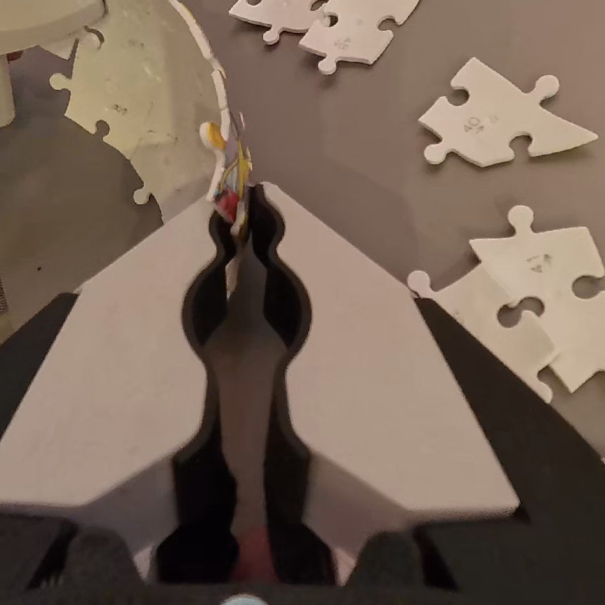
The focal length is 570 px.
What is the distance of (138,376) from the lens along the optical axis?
0.079 m

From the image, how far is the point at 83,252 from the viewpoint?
206 mm

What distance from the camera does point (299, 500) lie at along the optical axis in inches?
3.03

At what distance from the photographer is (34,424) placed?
0.071 meters

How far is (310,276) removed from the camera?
101mm

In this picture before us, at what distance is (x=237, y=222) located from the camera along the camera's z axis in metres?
0.125

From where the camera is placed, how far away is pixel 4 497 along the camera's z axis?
64 millimetres

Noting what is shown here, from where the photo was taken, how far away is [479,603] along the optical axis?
0.057 meters

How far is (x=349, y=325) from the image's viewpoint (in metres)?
0.091
